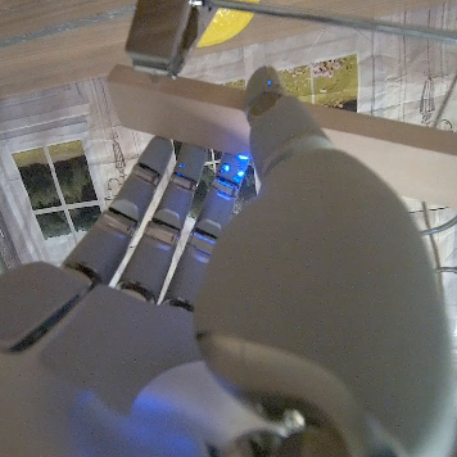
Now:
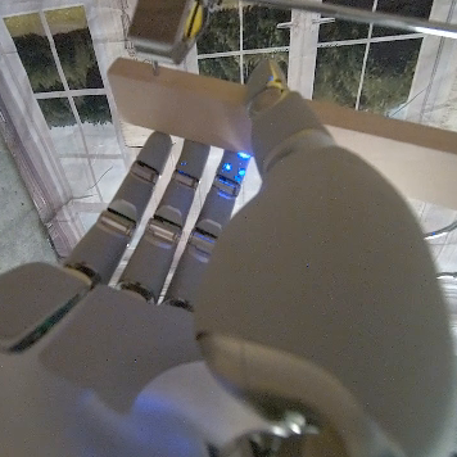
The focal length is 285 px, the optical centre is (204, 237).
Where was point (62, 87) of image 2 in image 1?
[59, 203]
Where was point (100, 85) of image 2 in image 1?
[94, 197]
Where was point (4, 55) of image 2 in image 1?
[9, 182]
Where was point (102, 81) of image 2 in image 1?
[95, 195]
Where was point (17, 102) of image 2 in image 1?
[17, 219]
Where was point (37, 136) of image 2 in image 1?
[33, 247]
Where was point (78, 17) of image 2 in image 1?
[76, 148]
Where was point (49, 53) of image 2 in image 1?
[49, 176]
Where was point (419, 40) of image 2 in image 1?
hidden
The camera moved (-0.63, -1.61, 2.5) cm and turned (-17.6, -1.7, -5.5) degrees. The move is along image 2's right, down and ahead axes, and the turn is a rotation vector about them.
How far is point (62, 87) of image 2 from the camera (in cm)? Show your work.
In image 1: (59, 203)
Lens distortion: small, but non-square pixels can throw off triangulation
Estimated depth ≈ 57.2 cm
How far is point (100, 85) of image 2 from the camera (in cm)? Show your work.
In image 1: (94, 197)
Lens distortion: small, but non-square pixels can throw off triangulation
Estimated depth ≈ 55.2 cm
